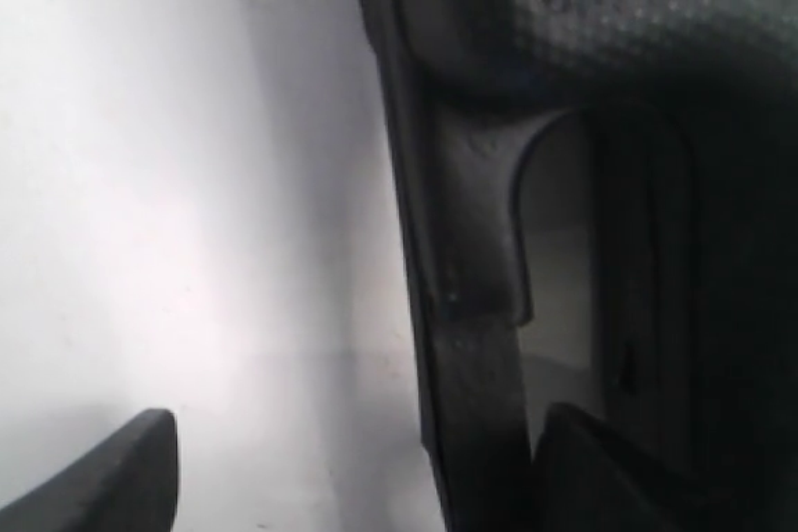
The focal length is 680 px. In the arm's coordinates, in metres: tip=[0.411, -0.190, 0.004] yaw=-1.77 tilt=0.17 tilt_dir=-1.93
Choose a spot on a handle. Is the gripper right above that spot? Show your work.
Handle: at (473, 403)
Going straight down, the gripper lands at: (340, 409)
Offset right in the image ~ 0.015 m
Offset up in the image ~ 0.020 m
Image right, in the arm's axes = (cos(yaw), sin(yaw)) = (cos(-1.77), sin(-1.77)) = (-0.198, -0.980)
Image up, in the arm's axes = (-sin(yaw), cos(yaw)) = (0.980, -0.198)
Move = offset right * image right + offset up * image up = 0.015 * (-0.198, -0.980) + 0.020 * (0.980, -0.198) = (0.017, -0.019) m
New position = tip + move = (0.411, -0.190) + (0.017, -0.019) = (0.428, -0.209) m
Length of the move = sqrt(0.017**2 + (-0.019)**2) = 0.025 m
Lined up (within 0.02 m)? 0.025 >= 0.02, so no
